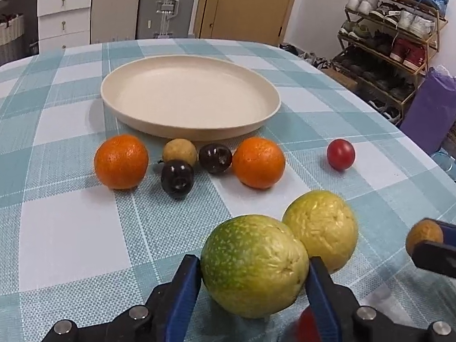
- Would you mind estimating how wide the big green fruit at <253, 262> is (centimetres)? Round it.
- A gripper closing on the big green fruit at <253, 262> needs an opening of about 5 cm.
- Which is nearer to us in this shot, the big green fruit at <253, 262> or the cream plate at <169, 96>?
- Comparing the big green fruit at <253, 262> with the cream plate at <169, 96>, the nearer to the camera is the big green fruit.
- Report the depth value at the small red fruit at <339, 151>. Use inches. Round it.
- The camera is separated from the small red fruit at <339, 151> by 11 in.
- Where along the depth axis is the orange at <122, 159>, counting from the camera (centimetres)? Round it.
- The distance from the camera to the orange at <122, 159> is 18 cm.
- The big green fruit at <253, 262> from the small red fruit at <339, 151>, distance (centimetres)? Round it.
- As the crow flies, the big green fruit at <253, 262> to the small red fruit at <339, 151> is 21 cm.
